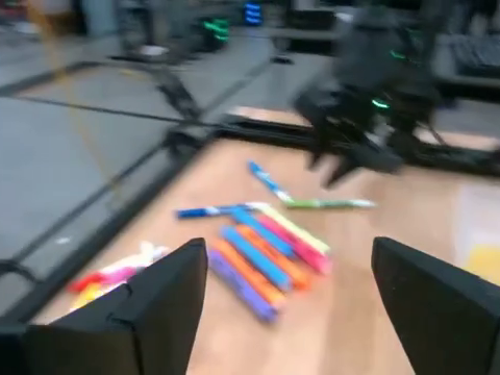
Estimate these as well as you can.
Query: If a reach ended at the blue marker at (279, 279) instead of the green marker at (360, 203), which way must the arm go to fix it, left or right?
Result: right
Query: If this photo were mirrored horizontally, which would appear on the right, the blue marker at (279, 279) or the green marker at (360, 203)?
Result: the blue marker
